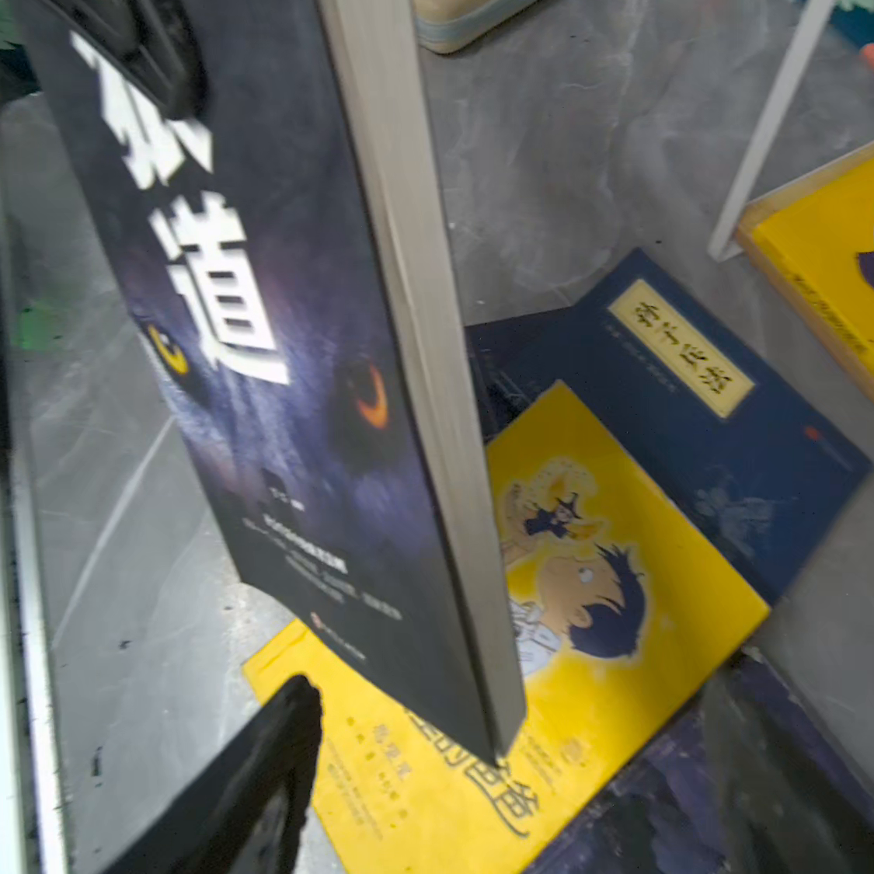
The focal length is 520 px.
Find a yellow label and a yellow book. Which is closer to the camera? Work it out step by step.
Yellow label: at (689, 355), depth ≈ 31.7 cm
Yellow book: at (632, 607), depth ≈ 24.5 cm
Comparison: 24.5 < 31.7
Closer: yellow book
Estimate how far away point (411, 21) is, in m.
0.08
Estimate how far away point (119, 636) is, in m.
0.28
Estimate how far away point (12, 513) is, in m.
0.31
